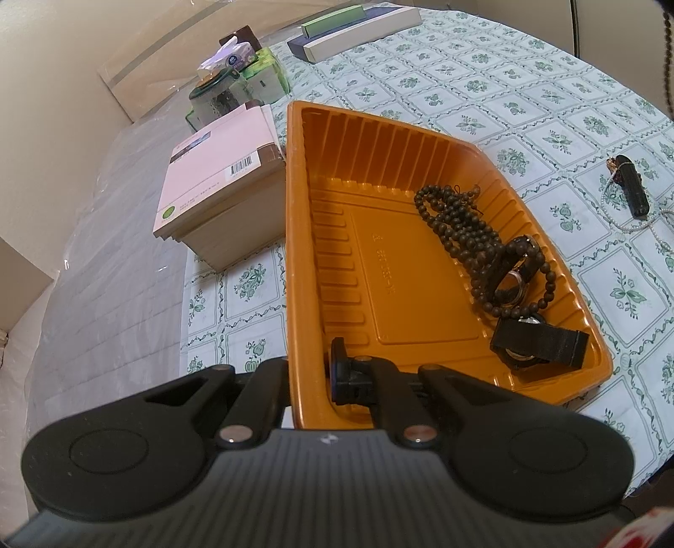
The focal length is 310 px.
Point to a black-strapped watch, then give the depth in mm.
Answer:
(539,342), 172 mm

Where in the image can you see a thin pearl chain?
(635, 229)

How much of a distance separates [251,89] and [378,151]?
0.52 metres

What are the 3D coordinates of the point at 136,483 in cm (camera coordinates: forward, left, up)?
(3.8, 3.4, -3.8)

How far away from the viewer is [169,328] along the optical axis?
1.286 feet

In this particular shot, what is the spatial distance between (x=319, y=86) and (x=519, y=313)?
62.7cm

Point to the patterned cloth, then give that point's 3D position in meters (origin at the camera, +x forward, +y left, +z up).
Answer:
[527,97], at (0.374, -0.315, 0.273)

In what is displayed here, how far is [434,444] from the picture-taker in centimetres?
5.6

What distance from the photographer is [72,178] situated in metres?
0.95

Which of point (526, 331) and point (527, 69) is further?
point (527, 69)

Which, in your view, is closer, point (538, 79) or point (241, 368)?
point (241, 368)

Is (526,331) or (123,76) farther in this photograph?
(123,76)

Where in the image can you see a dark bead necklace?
[459,228]

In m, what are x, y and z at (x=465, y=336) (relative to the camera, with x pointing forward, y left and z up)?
(0.216, -0.101, -0.051)

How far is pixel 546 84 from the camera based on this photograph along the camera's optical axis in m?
0.38

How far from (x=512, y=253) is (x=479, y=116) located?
0.30m

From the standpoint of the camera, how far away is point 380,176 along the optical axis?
0.31 m

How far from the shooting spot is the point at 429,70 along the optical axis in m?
0.51

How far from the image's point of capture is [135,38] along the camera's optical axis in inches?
46.41

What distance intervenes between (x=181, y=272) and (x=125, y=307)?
149mm

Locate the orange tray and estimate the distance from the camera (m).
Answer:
(295, 236), 0.155 m

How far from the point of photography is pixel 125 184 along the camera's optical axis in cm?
82.9
